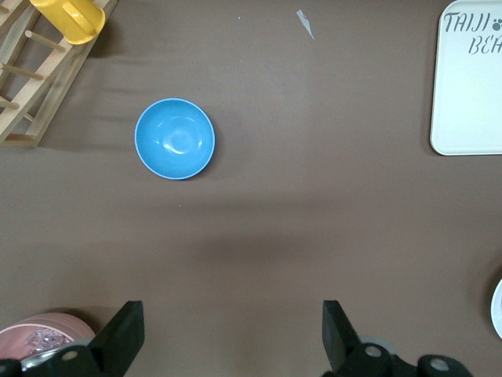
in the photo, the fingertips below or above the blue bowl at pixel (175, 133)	below
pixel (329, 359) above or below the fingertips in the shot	below
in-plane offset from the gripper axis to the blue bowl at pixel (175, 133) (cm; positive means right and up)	(-13, 13)
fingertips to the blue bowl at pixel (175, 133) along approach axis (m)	0.39
